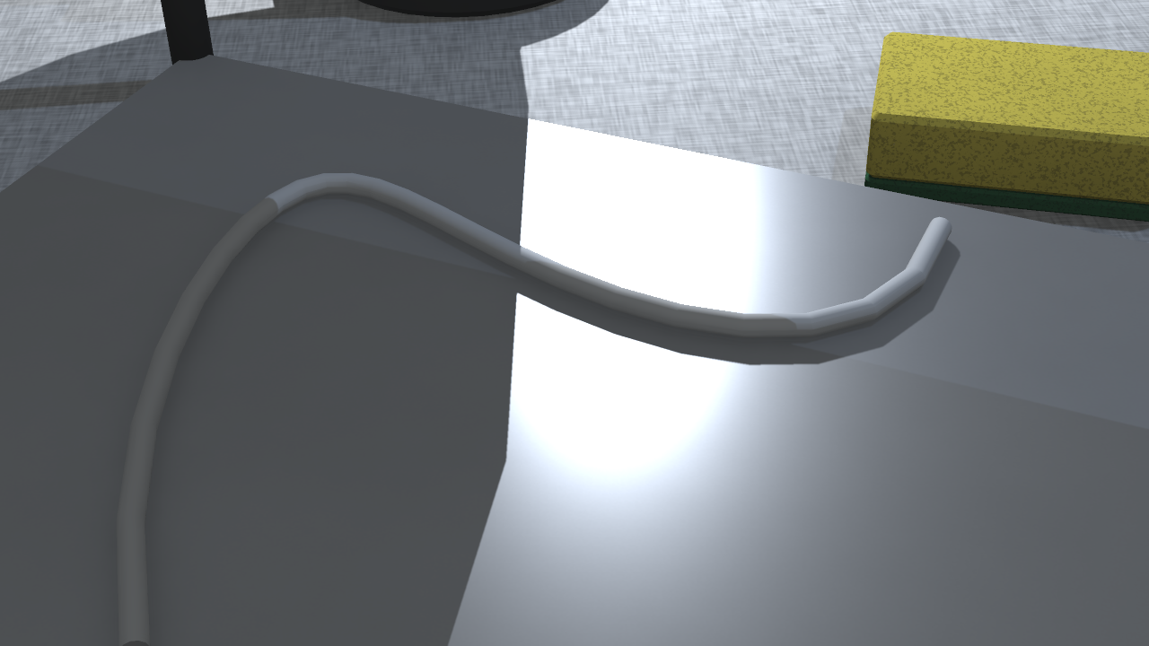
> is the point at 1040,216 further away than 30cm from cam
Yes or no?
Yes
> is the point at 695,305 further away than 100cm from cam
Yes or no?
No
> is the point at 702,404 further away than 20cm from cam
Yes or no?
Yes
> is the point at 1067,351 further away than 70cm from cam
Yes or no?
No
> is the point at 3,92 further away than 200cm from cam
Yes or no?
No
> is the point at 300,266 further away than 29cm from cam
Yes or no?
Yes
